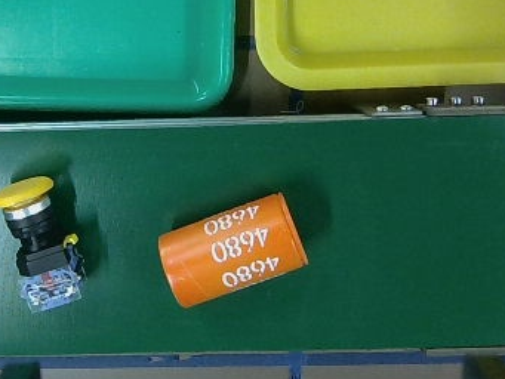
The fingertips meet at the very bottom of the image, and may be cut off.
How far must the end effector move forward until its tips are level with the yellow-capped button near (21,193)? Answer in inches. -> Roughly 10.1 in ahead of the tips.
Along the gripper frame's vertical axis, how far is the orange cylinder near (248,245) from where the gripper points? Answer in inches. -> Move 1.6 in down.
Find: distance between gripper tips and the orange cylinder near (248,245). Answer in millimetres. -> Around 248 mm to the orange cylinder near (248,245).
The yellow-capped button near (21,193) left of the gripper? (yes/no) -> yes
